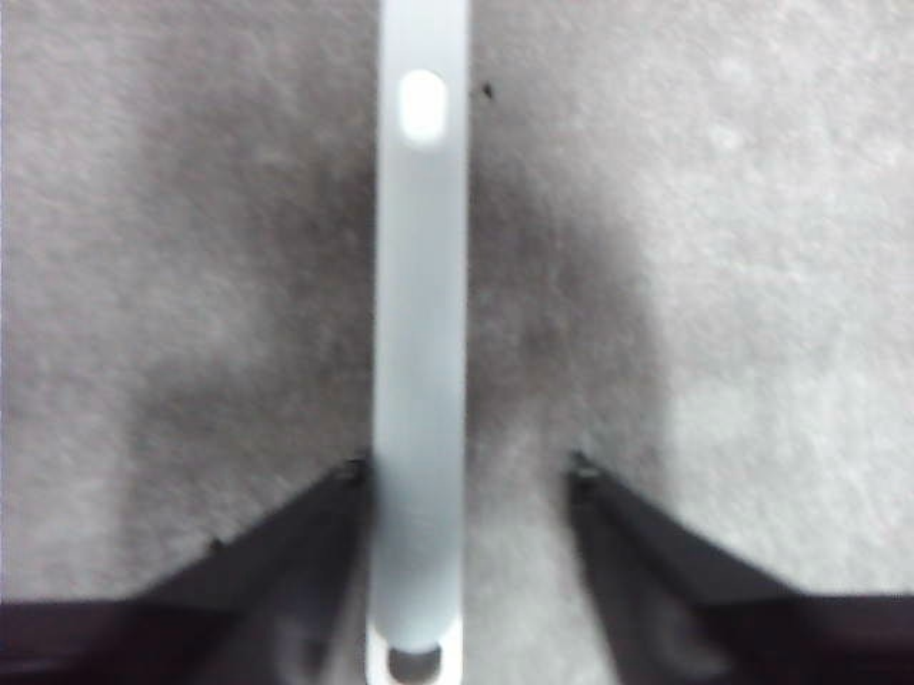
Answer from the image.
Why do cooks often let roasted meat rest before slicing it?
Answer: Resting helps the meat keep more of its juices when it is cut.
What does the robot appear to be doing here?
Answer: Possibly reaching for a long strip
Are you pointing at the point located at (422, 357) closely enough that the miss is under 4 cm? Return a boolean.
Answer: True
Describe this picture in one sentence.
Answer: A long, narrow, pale grey strip with a white oval near its upper end lies on a mottled grey surface, with two blurry dark gripper fingers reaching in from the bottom.
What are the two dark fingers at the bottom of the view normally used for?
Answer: They are normally used to grasp and hold objects.
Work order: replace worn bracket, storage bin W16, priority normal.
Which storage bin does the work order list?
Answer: The work order lists storage bin W16.
